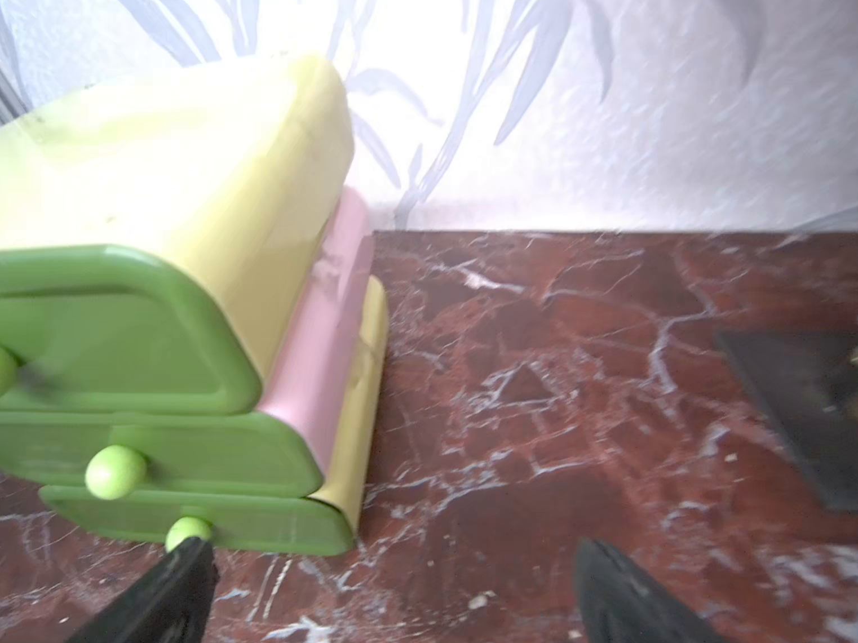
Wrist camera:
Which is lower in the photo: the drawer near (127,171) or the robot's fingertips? In the photo, the robot's fingertips appear lower than the drawer near (127,171).
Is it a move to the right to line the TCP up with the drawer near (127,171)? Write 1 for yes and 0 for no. 0
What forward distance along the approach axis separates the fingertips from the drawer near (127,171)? Looks like 107 mm.
